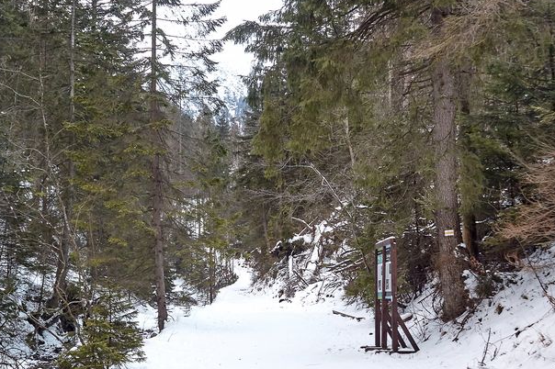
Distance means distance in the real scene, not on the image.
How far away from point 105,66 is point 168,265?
27.7 ft

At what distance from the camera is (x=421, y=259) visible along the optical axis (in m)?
13.3

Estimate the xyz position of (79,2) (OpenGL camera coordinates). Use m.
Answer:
(-7.84, 7.11, -21.27)

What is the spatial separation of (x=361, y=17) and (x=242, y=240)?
22861 millimetres

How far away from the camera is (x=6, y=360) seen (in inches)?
389

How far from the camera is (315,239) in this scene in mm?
27081

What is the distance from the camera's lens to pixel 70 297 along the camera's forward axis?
1426cm

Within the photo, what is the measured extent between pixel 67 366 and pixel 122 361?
36.2 inches

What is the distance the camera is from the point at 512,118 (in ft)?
34.9

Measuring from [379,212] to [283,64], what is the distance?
401cm

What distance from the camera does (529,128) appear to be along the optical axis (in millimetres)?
10282

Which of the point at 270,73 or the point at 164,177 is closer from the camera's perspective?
the point at 270,73

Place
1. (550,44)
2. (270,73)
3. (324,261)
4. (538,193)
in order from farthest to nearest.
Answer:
(324,261), (270,73), (550,44), (538,193)

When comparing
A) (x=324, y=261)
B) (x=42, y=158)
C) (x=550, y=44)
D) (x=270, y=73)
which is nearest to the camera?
(x=550, y=44)

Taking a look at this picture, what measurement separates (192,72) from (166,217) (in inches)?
182

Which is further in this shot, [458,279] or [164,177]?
[164,177]

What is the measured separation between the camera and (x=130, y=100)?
16.4 meters

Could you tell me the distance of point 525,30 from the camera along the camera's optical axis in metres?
10.1

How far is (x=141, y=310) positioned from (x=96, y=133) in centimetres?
802

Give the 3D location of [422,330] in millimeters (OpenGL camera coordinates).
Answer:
(2897, -3063, -11744)

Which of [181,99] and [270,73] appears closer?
[270,73]

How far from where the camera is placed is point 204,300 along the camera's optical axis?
3178cm

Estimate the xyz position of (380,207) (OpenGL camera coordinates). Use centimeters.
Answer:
(225, -58, -1307)
